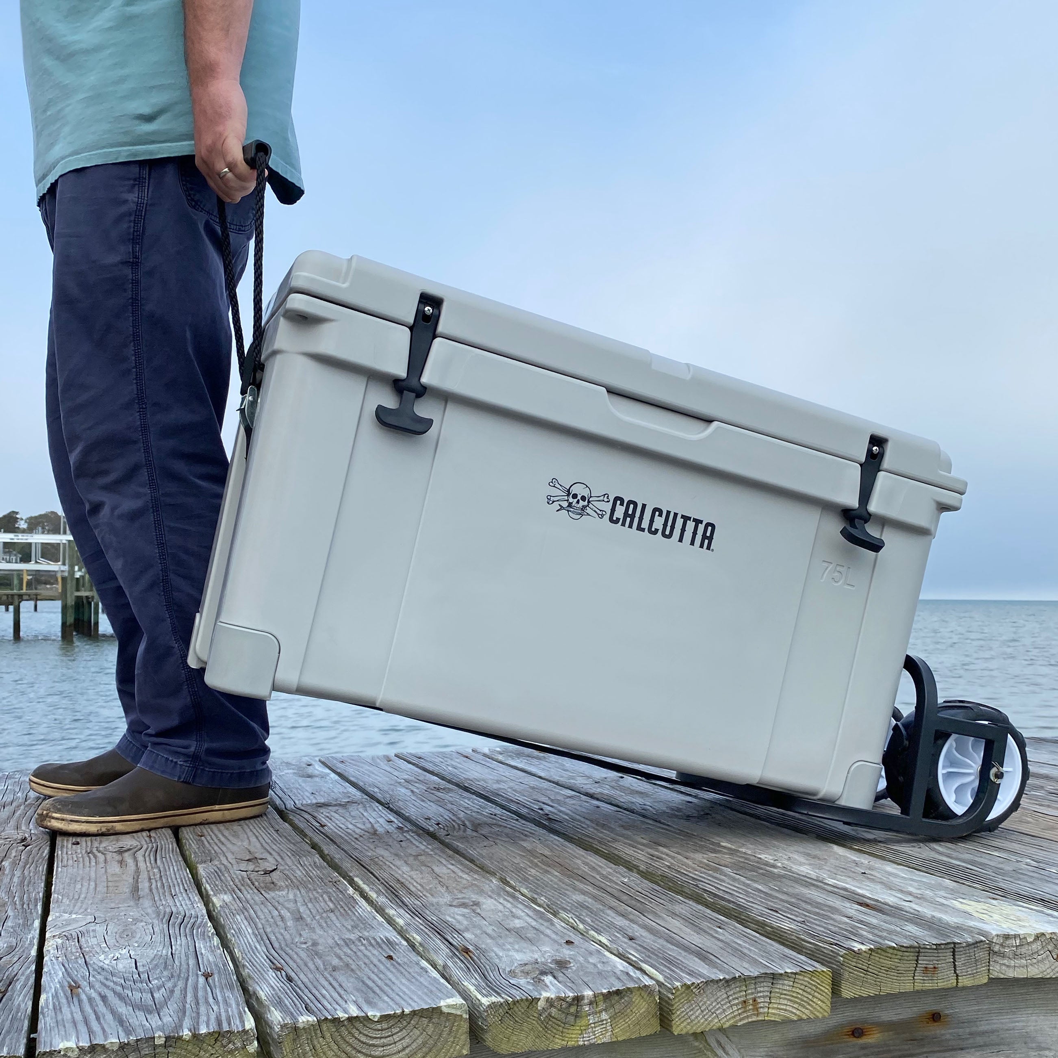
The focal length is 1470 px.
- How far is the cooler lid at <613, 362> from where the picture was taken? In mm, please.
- 1775mm
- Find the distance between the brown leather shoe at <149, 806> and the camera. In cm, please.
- 183.3cm
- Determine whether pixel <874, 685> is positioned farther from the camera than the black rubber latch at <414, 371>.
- yes
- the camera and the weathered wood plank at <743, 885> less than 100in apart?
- yes
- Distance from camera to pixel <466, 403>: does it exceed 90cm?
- yes
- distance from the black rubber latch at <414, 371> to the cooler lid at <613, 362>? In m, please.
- 0.250m
